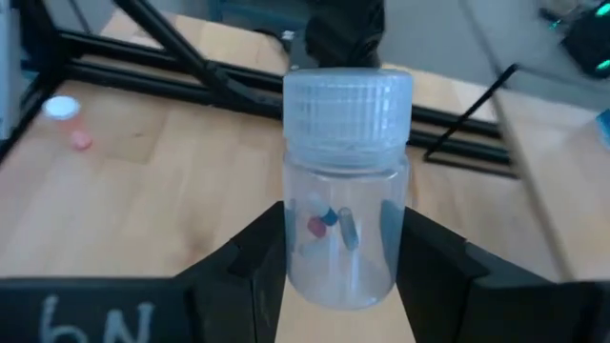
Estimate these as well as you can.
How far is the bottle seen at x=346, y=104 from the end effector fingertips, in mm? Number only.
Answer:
52
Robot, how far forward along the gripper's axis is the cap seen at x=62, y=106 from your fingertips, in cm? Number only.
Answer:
21.6
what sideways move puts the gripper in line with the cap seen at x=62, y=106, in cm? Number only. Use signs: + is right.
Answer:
-25.9
